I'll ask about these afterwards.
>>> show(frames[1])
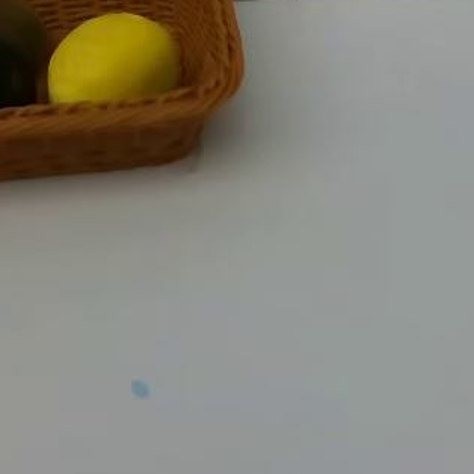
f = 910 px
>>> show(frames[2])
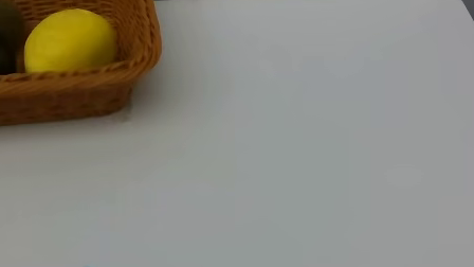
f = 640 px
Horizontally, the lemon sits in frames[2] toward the left.
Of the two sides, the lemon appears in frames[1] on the left.
